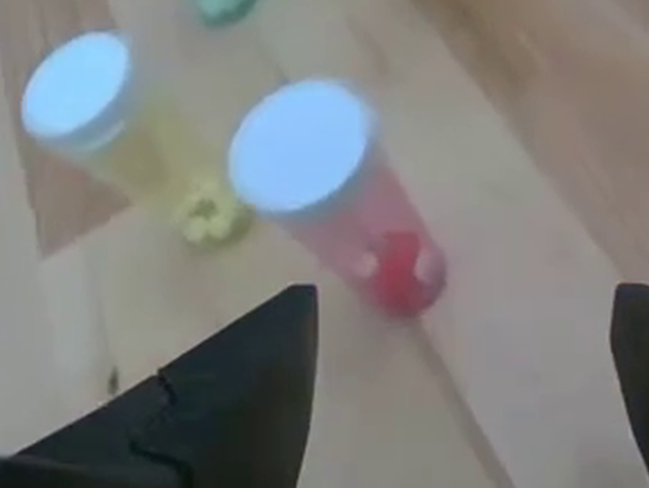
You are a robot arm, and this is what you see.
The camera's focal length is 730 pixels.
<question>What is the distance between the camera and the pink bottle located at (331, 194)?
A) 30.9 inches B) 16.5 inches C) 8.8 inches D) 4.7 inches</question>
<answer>D) 4.7 inches</answer>
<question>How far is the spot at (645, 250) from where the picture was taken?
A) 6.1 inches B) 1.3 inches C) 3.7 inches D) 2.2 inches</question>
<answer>A) 6.1 inches</answer>
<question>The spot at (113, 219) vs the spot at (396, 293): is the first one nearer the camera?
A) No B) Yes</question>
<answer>A) No</answer>
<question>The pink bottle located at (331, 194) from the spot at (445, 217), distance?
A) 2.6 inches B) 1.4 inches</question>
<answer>A) 2.6 inches</answer>
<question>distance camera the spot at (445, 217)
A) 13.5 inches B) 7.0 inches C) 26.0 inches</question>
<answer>B) 7.0 inches</answer>
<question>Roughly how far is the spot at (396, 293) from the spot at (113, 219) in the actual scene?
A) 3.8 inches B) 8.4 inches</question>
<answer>A) 3.8 inches</answer>
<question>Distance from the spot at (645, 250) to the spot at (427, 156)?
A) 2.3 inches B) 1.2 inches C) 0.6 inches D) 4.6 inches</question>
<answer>A) 2.3 inches</answer>
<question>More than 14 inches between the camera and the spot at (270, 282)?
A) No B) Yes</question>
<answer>A) No</answer>
